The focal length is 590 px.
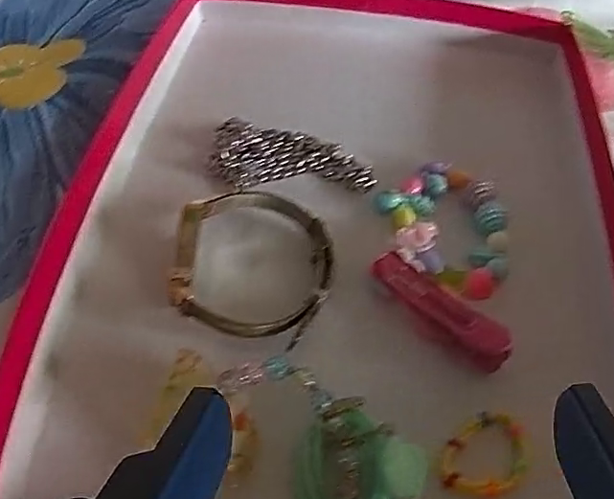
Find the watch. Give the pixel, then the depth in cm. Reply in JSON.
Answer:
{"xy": [253, 262], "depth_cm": 22.5}

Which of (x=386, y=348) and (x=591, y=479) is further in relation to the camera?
(x=386, y=348)

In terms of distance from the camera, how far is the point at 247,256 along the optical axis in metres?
0.227

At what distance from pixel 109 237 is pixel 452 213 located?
141mm

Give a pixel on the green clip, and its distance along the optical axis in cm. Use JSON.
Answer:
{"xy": [359, 488], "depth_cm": 16.5}

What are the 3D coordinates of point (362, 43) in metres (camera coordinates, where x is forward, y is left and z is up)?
(0.306, -0.028, 0.112)

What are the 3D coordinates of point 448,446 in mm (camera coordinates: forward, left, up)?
(183, -45, -65)

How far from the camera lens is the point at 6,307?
0.208 meters

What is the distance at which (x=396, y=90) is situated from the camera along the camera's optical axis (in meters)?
0.286

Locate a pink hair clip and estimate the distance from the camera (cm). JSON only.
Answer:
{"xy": [444, 317], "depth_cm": 20.5}

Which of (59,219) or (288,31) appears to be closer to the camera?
(59,219)

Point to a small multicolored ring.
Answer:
(484, 457)

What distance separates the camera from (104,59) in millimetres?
281

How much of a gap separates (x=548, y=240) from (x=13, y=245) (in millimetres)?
221

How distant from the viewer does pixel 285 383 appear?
189 mm

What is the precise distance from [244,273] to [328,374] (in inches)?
2.01

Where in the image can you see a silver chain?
(286, 153)

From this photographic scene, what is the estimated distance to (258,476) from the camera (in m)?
0.176

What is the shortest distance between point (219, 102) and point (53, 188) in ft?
0.296

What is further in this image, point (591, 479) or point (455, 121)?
point (455, 121)

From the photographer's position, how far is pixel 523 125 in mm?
272

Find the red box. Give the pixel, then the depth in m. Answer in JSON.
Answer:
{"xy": [613, 200], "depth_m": 0.218}

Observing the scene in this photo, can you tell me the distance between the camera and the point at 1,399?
0.167m
